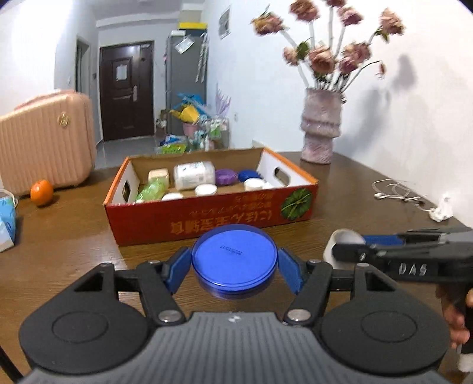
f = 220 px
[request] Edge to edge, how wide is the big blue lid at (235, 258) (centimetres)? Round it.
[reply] Roughly 6 centimetres.
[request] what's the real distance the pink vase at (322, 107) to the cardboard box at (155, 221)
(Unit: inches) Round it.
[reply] Roughly 22 inches.
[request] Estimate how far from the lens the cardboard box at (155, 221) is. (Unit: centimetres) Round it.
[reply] Roughly 29 centimetres.
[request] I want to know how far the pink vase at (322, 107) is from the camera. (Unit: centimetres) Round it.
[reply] Roughly 59 centimetres.
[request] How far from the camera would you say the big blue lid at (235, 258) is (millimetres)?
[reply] Roughly 143 millimetres.
